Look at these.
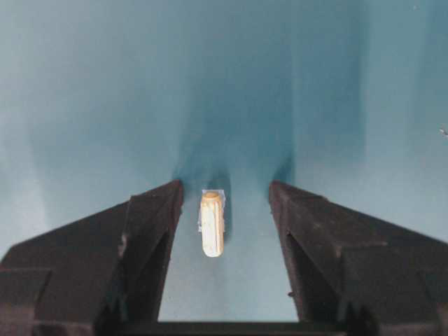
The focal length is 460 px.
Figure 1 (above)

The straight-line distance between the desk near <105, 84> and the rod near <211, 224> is 6.6 cm.
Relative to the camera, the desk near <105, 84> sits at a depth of 17.2 cm.
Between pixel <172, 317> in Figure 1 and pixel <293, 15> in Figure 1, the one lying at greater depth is pixel <172, 317> in Figure 1.
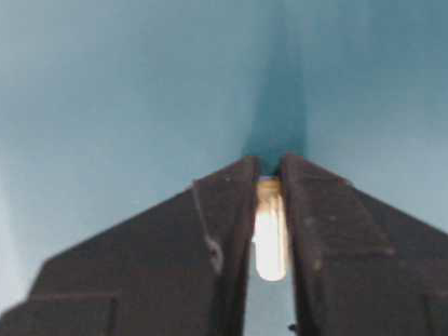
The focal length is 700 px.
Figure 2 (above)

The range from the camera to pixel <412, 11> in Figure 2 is 16.9 cm.
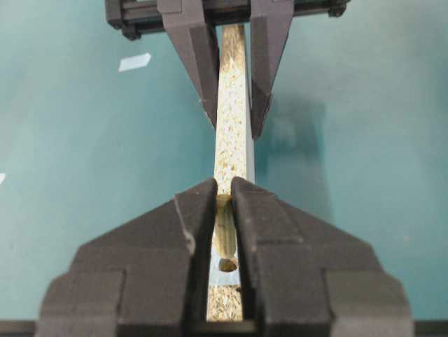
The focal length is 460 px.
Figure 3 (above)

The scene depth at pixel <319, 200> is 25.9 cm.
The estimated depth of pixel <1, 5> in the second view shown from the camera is 17.2 cm.
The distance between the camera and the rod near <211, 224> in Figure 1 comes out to 16.9 cm.
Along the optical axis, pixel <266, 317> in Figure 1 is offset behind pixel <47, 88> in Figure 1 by 3.1 cm.
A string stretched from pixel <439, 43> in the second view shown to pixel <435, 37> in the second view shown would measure 0.2 cm.
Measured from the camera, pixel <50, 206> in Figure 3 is 30.4 cm away.
